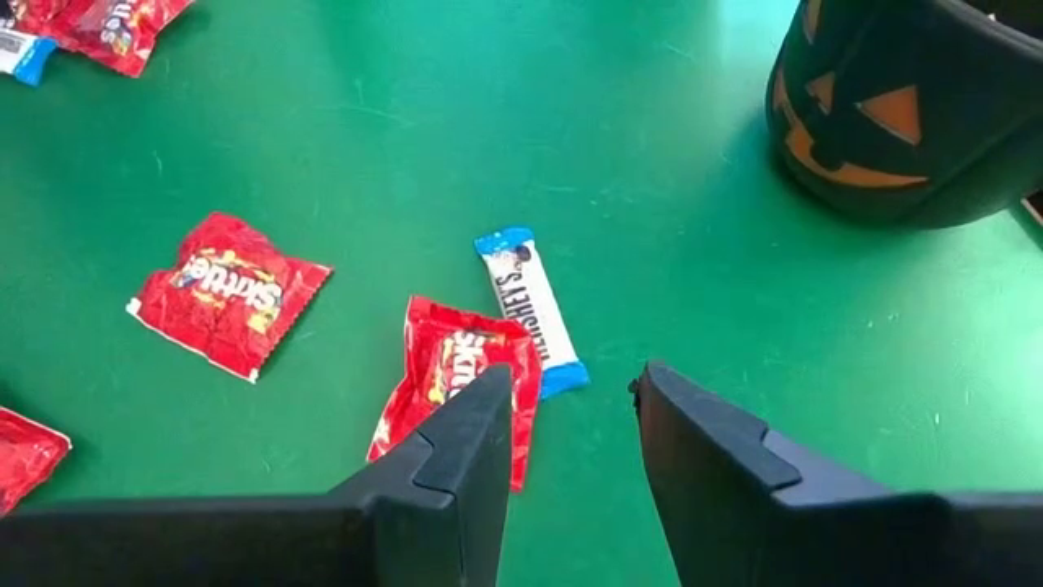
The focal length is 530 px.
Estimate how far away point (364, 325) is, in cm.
27.4
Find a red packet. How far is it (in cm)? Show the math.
Pixel: (222, 302)
Edge pixels: (188, 348), (264, 237)
Span in the image = sqrt((264 - 188)**2 + (348 - 237)**2) = 135 px
Physical span ~ 6.9 cm
Distance = focal length * physical span / span in the image = 530 * 6.9 / 135 = 27.1 cm
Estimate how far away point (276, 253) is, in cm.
28.5
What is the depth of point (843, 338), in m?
0.282
